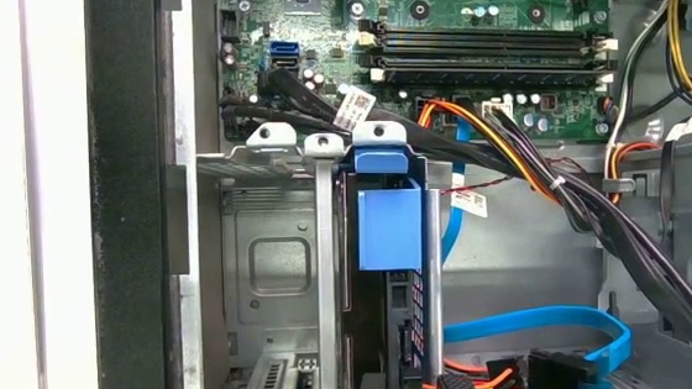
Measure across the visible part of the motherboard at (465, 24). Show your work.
True size ≈ 24.4 cm
Endpoints: (219, 24), (608, 24)
Apparent size = 608 - 219 = 389 px
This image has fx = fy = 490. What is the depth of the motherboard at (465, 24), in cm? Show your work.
Distance = focal length * true size / apparent size = 490 * 24.4 / 389 = 30.7 cm
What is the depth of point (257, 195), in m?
0.306
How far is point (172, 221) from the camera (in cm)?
14.1
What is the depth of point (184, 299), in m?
0.144
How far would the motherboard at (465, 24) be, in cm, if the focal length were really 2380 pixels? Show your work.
Distance = focal length * true size / apparent size = 2380 * 24.4 / 389 = 149.3 cm
